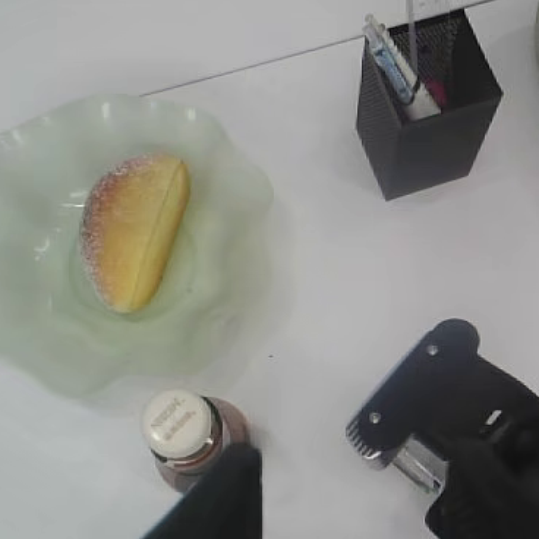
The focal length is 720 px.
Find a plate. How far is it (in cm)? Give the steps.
Location: (31, 306)
Edge pixels: (84, 100), (140, 374)
Apparent size = sqrt((140 - 84)**2 + (374 - 100)**2) = 280 px
Physical size ~ 20.3 cm
Depth = focal length * physical size / apparent size = 720 * 20.3 / 280 = 52.2 cm
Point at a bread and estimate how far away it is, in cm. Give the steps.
Location: (135, 210)
Edge pixels: (104, 301), (152, 155)
Apparent size = sqrt((152 - 104)**2 + (301 - 155)**2) = 154 px
Physical size ~ 10.8 cm
Depth = focal length * physical size / apparent size = 720 * 10.8 / 154 = 50.5 cm
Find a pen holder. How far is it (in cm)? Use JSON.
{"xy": [415, 155], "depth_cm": 50.4}
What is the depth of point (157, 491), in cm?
48.8
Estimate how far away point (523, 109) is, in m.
0.594
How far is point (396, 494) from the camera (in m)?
0.491
